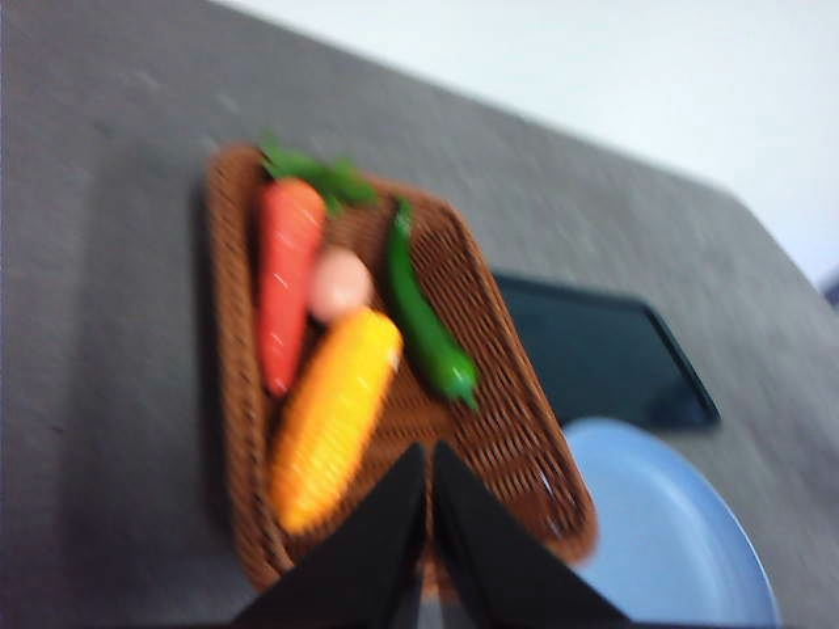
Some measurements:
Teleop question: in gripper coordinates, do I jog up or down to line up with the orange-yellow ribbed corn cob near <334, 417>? The gripper should go down.
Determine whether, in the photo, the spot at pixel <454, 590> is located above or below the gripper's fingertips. In the photo, the spot at pixel <454, 590> is below the gripper's fingertips.
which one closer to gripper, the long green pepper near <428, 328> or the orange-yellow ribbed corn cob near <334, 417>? The orange-yellow ribbed corn cob — that one's closer.
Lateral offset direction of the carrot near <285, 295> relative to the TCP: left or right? The answer is left.
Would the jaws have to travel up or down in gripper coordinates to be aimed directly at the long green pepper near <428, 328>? Go down.
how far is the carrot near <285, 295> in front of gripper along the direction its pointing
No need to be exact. I'd say 9 inches.
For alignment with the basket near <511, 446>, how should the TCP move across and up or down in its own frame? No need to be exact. Shift 2 inches to the right and 5 inches down.
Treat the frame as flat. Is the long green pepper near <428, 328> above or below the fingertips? In the frame, the long green pepper near <428, 328> is above the fingertips.
